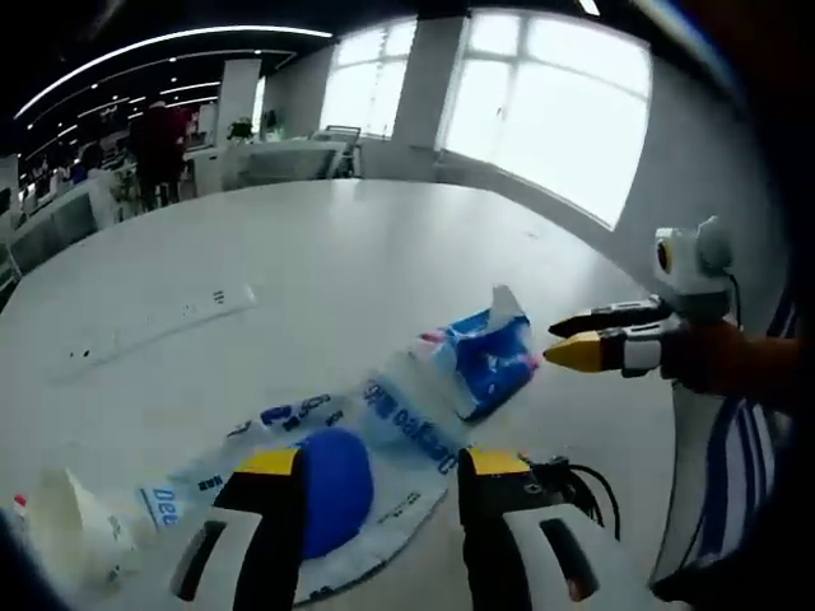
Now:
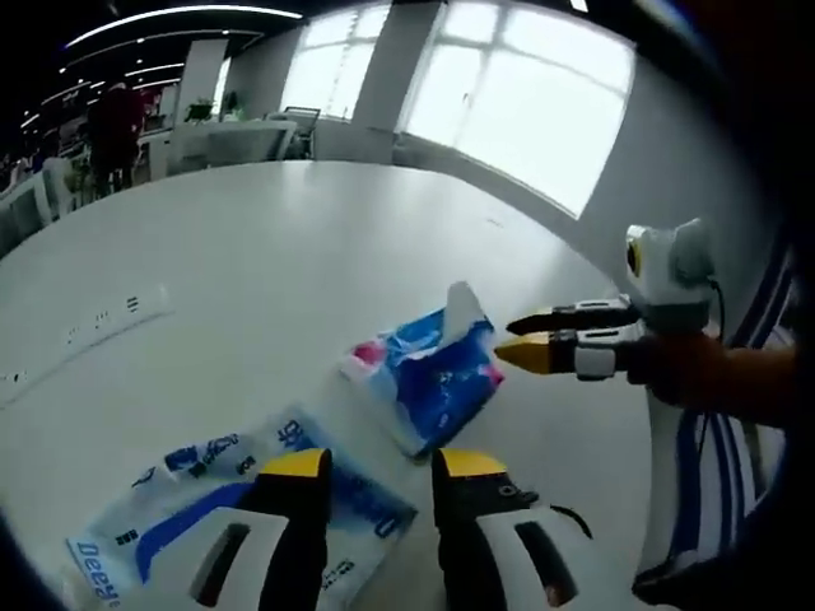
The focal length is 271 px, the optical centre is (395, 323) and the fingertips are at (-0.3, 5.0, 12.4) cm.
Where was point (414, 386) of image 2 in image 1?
[469, 360]
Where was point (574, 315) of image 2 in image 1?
[611, 314]
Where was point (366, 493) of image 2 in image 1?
[432, 436]
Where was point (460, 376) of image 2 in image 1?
[503, 361]
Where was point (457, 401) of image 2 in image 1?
[502, 377]
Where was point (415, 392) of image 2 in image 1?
[470, 365]
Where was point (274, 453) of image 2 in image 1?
[358, 410]
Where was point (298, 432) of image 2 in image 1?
[380, 392]
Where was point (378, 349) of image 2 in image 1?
[439, 336]
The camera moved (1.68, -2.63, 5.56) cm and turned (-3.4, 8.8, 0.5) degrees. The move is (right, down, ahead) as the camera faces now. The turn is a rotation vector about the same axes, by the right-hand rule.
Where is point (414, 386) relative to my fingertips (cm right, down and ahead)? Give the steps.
Same point in image 1: (469, 360)
Lens distortion: small
With the camera's turn undone = (469, 360) rotated by (3.4, -8.8, -0.5) degrees = (426, 342)
Disparity in y = 342 − 386 = -44 px
Pixels from centre = 342 − 323 = 19 px
Depth = (focal length × move down − pixels from centre × move ahead) / disparity = (271 × (-2.63) − 19 × 5.56) / (-44) = (-712.73 − 105.64) / (-44) = -818.37 / (-44) = 18.6 cm
Right of the camera = (x − centre x) × depth / focal length = (414 − 395) × 18.6 / 271 = 1.3 cm
Down from the camera = (y − centre y) × depth / focal length = (386 − 323) × 18.6 / 271 = 4.3 cm
From the fingertips = (right, down, depth) − fingertips = (1.3, 4.3, 18.6) − (-0.3, 5.0, 12.4) = (1.6, -0.7, 6.2) cm
Would closing now pinch that exact spot? no
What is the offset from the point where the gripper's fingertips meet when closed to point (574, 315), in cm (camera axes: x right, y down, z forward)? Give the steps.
Same point in image 1: (611, 314)
Lens distortion: too large to triangulate
Depth ≈ 19.9 cm
Right of the camera ≈ 15.7 cm
Down from the camera ≈ -0.8 cm
From the fingertips = (right, down, depth) − fingertips = (15.7, -0.8, 19.9) − (-0.3, 5.0, 12.4) = (16.0, -5.8, 7.5) cm
Would closing now pinch that exact spot? no
